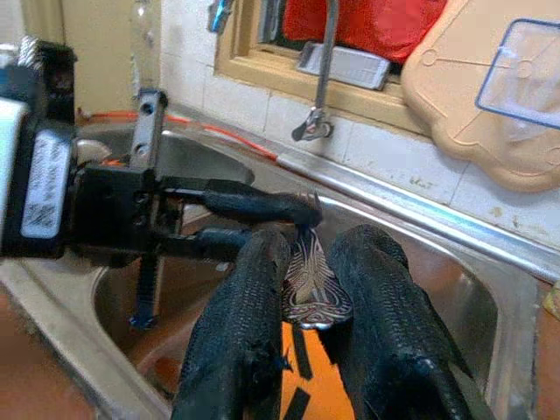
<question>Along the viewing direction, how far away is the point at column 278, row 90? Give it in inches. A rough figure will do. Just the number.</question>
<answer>27</answer>
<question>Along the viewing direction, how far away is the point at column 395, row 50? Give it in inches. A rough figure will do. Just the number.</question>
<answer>22</answer>
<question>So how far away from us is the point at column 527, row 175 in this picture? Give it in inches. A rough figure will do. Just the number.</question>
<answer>18</answer>
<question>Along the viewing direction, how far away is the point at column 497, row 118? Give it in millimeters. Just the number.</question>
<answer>456</answer>
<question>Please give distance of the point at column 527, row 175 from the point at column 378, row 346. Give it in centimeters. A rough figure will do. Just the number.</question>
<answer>50</answer>
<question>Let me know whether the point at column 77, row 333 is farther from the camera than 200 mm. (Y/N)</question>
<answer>Y</answer>
